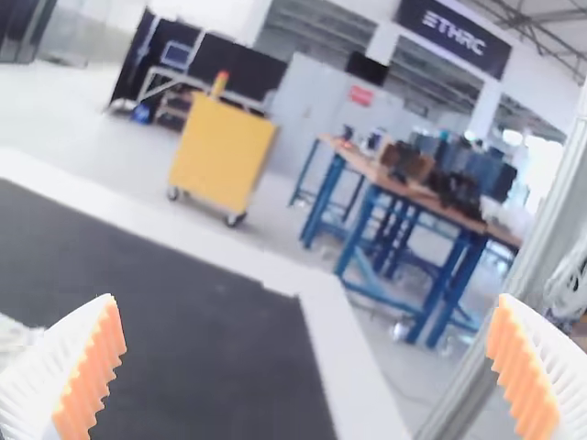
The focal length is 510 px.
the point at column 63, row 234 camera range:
0.756 m
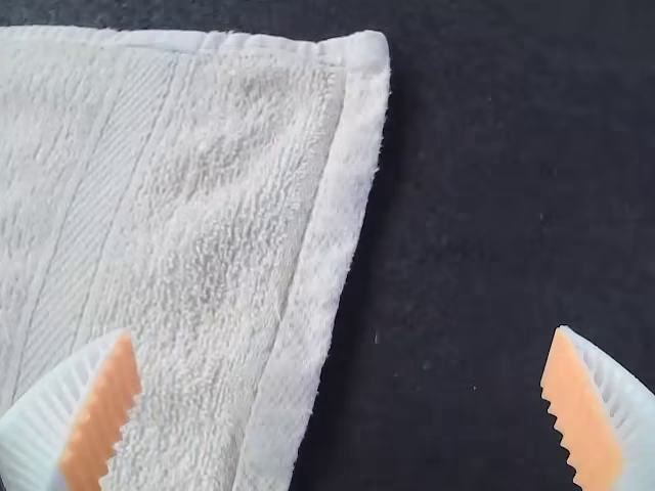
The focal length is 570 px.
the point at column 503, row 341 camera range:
0.147 m
